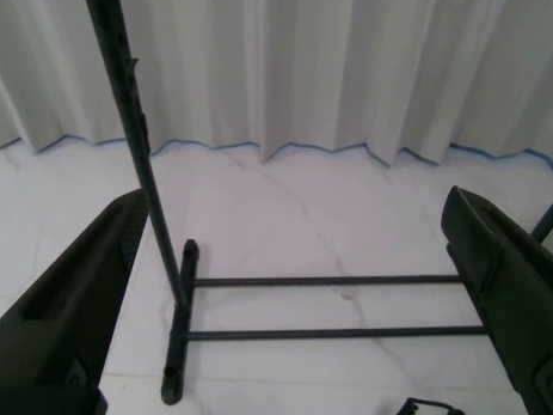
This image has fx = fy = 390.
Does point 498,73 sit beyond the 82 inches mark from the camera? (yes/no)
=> no
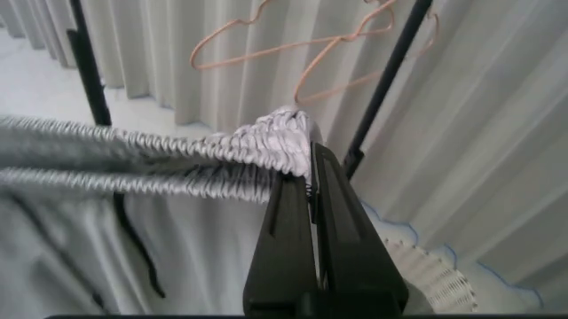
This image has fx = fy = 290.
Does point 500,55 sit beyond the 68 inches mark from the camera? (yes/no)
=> no
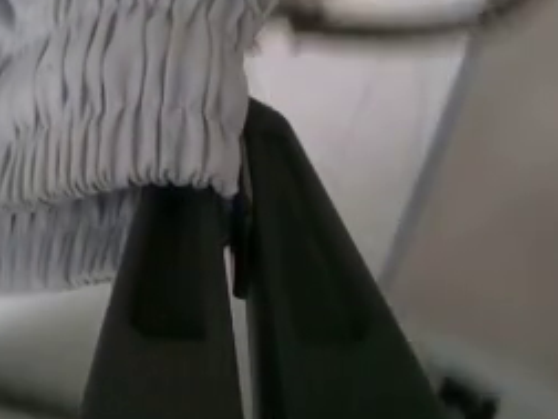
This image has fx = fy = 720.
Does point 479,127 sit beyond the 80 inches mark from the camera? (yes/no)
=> no
